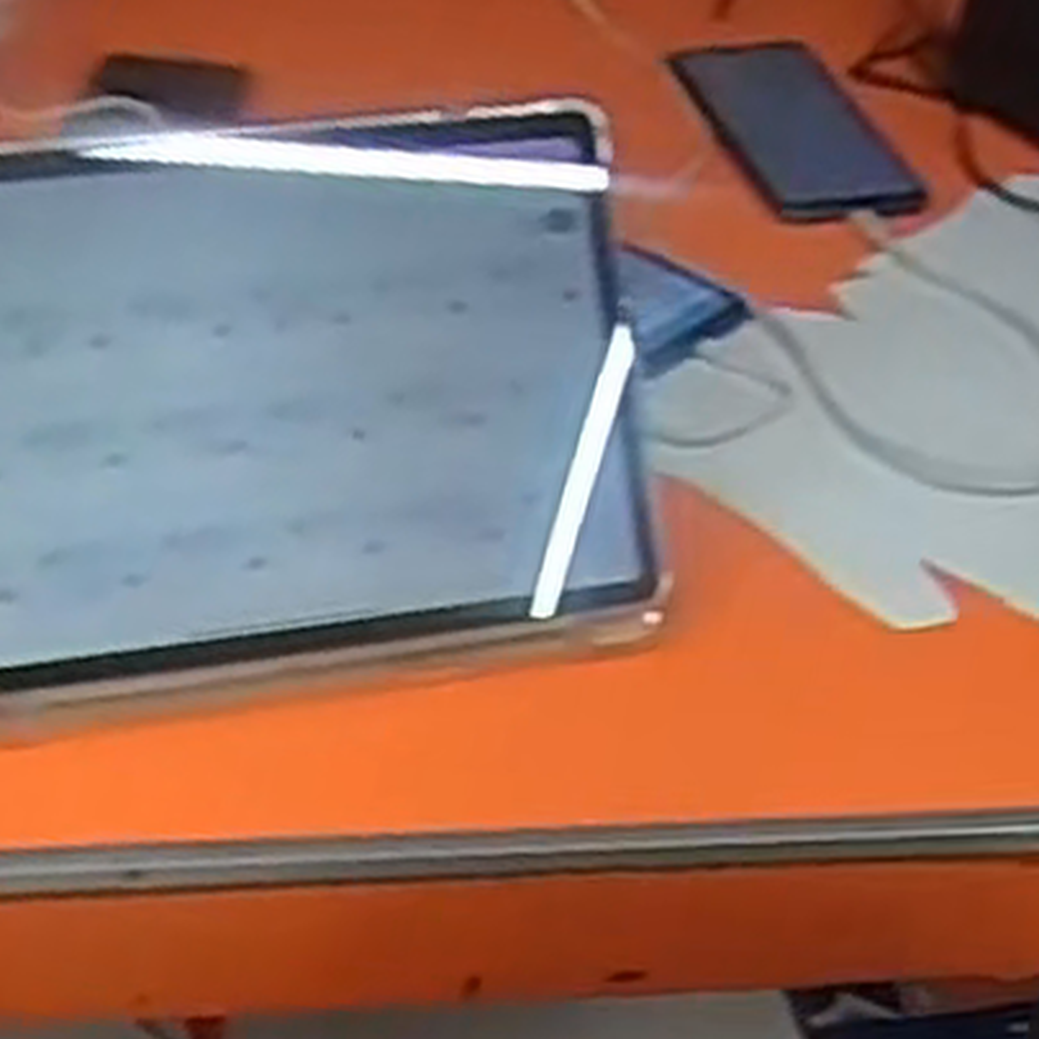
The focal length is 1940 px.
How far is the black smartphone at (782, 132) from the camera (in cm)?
95.1
